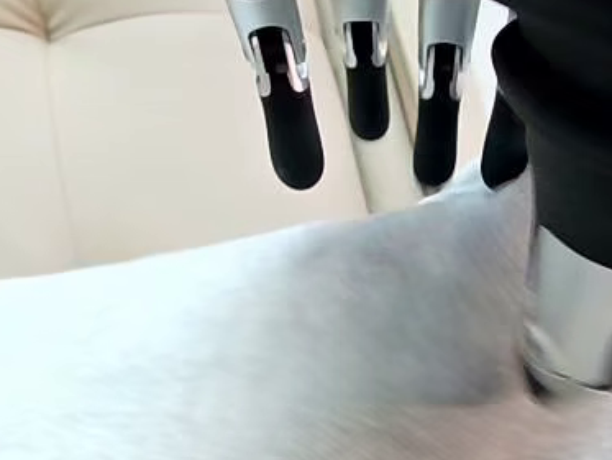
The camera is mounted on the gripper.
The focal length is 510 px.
[request] what is distance of point [514, 151] to the camera
In millimeters, please.
[reply] Around 121 millimeters.
[request] What's the range from the camera to point [361, 7] in millimeters?
[reply] Around 148 millimeters.
[request] Which is the more faraway one, point [278, 265] or point [506, 170]?
[reply] Point [278, 265].
[request] What distance separates point [514, 151] from point [361, 7] in millimeters?
[reply] Around 64 millimeters.
[request] In three-dimensional space, how far apart are point [278, 265] and point [266, 66] in millimeters?
[reply] Around 63 millimeters.
[request] From where this photo was taken, how far away is point [333, 276] in millimeters?
[reply] Around 161 millimeters.
